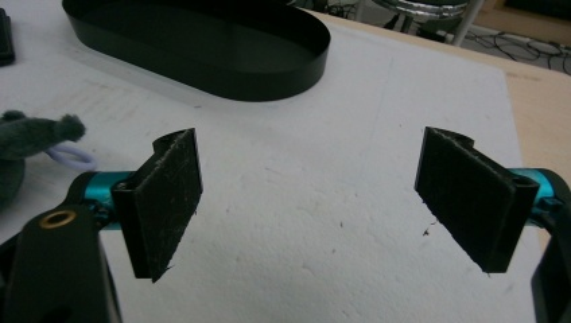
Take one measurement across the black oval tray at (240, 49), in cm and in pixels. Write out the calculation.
Physical size ≈ 23.3 cm
Opposite edges: (97, 50), (326, 50)
Size in pixels = 326 - 97 = 229 px
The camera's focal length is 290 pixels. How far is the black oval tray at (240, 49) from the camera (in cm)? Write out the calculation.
Depth = focal length * physical size / size in pixels = 290 * 23.3 / 229 = 29.5 cm
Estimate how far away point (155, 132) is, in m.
0.227
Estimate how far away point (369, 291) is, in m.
0.159
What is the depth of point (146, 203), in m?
0.072
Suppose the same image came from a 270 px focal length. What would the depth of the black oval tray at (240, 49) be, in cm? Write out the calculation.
Depth = focal length * physical size / size in pixels = 270 * 23.3 / 229 = 27.5 cm
